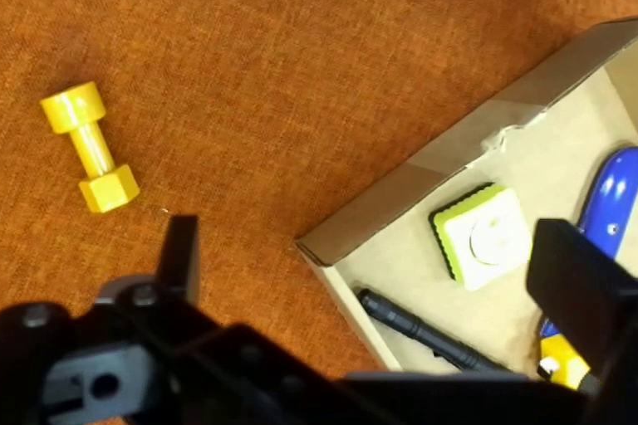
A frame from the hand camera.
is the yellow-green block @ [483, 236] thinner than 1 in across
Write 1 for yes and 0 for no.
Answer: 0
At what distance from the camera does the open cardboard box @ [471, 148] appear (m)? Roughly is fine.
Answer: Estimated at 0.35 m.
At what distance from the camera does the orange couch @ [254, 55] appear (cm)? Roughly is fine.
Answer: It's roughly 36 cm from the lens.
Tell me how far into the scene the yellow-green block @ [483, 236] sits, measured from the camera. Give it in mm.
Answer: Somewhere near 377 mm.
